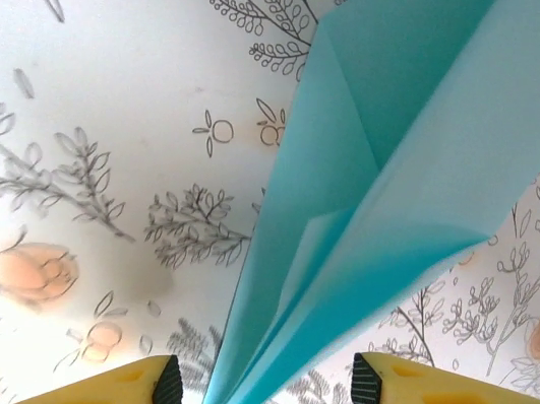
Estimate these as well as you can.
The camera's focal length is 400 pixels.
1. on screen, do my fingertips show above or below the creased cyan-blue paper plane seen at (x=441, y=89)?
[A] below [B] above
A
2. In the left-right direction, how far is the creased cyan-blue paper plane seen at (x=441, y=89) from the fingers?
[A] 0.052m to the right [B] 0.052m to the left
A
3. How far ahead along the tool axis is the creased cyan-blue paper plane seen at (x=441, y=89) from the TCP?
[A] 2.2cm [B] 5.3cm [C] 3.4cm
B
